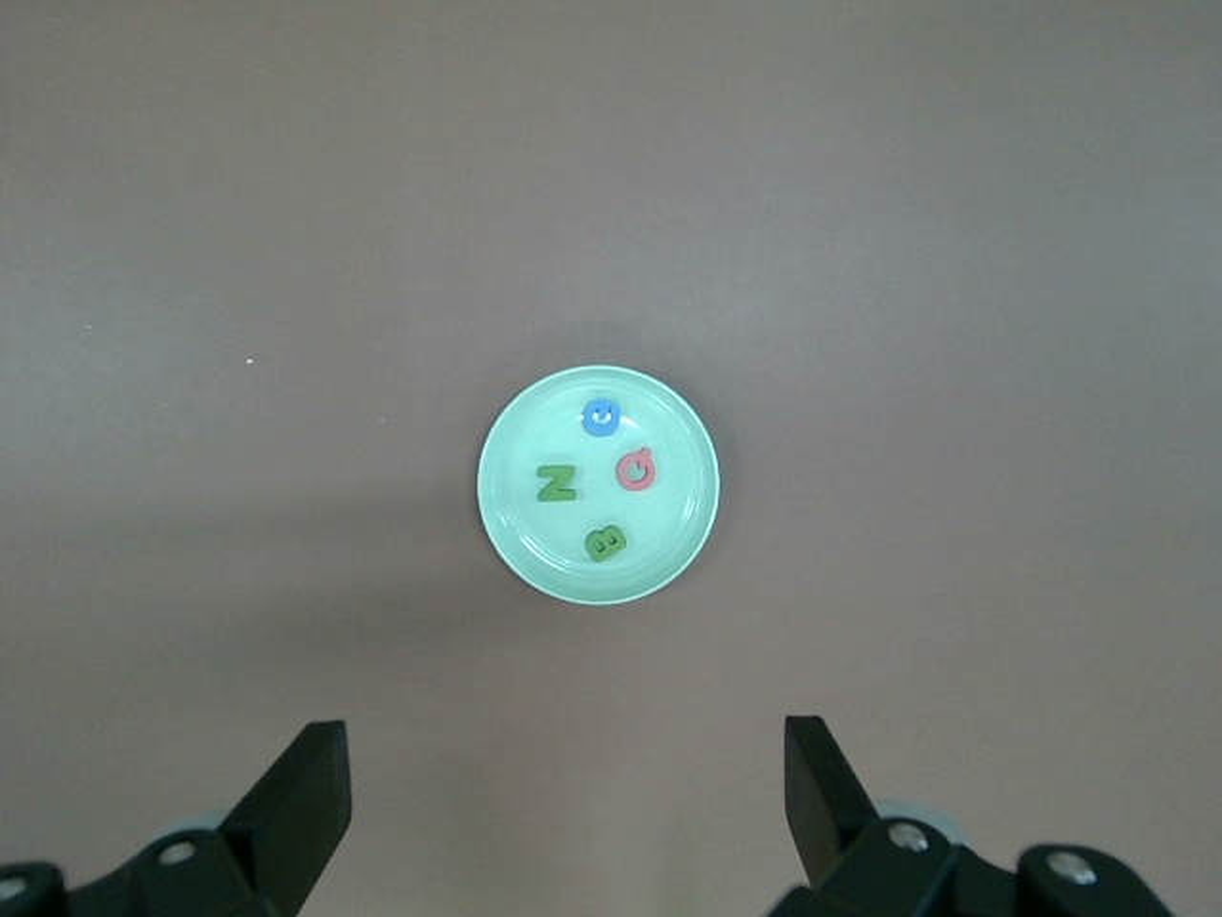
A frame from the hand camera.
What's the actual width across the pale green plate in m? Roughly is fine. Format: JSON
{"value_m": 0.20}

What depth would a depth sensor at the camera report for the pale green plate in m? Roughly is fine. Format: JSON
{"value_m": 0.63}

